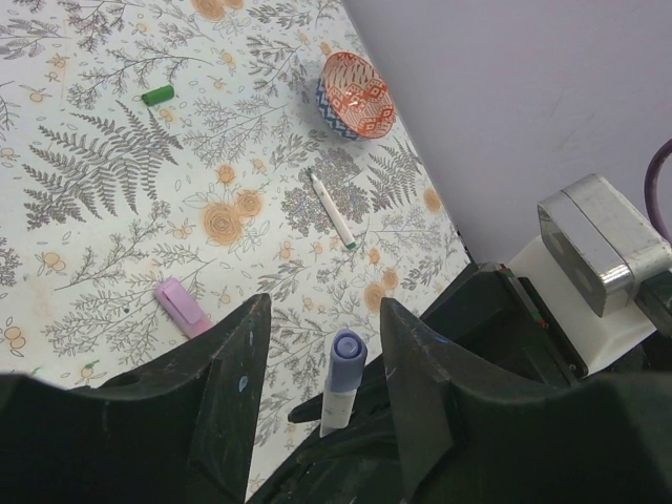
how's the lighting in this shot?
Soft and fairly even

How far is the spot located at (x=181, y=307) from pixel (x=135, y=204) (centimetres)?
10.4cm.

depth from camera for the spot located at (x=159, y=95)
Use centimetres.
40.2cm.

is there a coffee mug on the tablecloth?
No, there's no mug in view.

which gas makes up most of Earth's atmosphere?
Nitrogen

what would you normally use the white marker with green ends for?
It's normally used for writing or drawing.

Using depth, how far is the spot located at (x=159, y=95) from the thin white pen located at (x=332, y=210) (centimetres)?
22.7cm.

